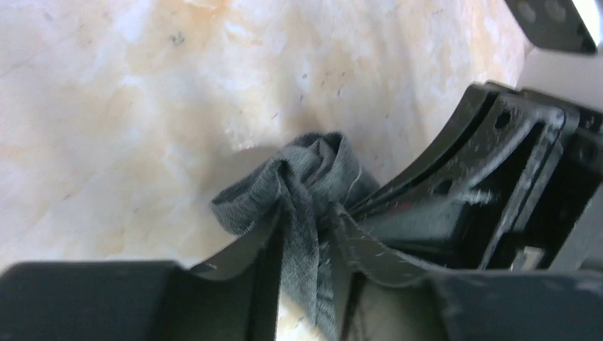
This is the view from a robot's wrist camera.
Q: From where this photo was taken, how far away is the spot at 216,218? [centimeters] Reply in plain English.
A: The camera sees the spot at 216,218 at a depth of 14.9 centimeters.
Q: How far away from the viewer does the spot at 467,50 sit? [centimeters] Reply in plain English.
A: From where the picture was taken, the spot at 467,50 is about 24.6 centimeters away.
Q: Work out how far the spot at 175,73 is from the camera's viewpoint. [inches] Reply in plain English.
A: Relative to the camera, the spot at 175,73 sits at a depth of 5.4 inches.
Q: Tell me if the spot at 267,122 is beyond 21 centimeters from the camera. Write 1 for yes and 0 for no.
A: 0
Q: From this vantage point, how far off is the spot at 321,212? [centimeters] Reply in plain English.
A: In this image, the depth of the spot at 321,212 is roughly 15.2 centimeters.
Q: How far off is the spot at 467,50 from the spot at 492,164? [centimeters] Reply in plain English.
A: The spot at 492,164 and the spot at 467,50 are 17.5 centimeters apart.
